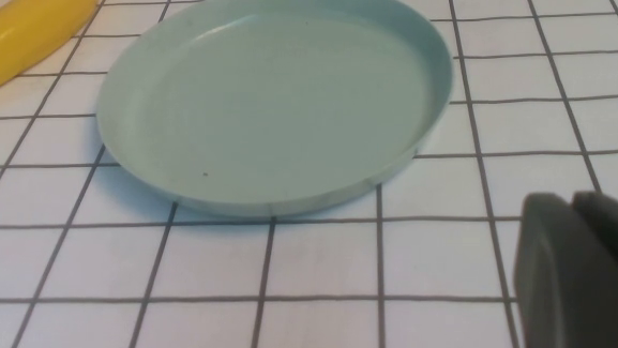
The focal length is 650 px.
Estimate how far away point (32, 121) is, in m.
0.371
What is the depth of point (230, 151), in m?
0.334
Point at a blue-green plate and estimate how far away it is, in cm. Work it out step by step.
Pixel: (272, 101)
Endpoints: (100, 131), (451, 69)
Span in pixels = sqrt((451 - 100)^2 + (131 - 69)^2) = 356 px
True span: about 18.6 cm
Depth = focal length * true span / span in pixels = 650 * 18.6 / 356 = 34.0 cm
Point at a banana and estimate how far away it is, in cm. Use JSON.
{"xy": [29, 28], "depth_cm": 39.8}
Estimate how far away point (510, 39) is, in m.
0.392
